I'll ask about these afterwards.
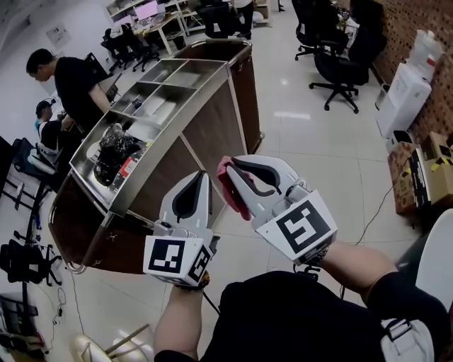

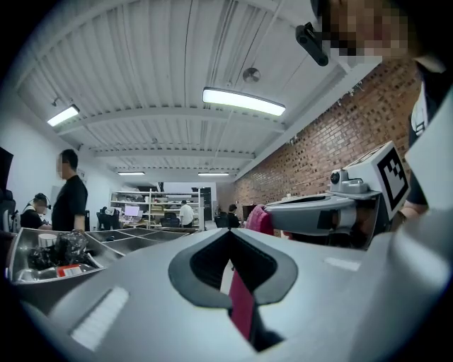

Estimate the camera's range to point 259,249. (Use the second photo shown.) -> 0.068 m
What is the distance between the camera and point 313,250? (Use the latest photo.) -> 0.054 m
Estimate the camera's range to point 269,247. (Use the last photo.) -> 0.067 m
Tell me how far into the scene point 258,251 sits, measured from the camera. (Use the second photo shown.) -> 0.068 m
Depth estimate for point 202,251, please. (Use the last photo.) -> 0.069 m
